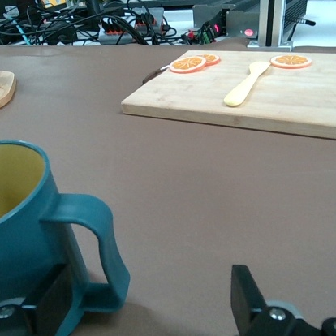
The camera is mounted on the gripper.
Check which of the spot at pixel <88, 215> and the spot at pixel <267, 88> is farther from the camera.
spot at pixel <267, 88>

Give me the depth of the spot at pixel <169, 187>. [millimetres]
281

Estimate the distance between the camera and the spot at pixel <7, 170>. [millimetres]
183

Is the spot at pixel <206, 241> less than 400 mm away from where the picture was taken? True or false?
True.

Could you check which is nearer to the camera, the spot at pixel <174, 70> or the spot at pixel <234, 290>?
spot at pixel <234, 290>

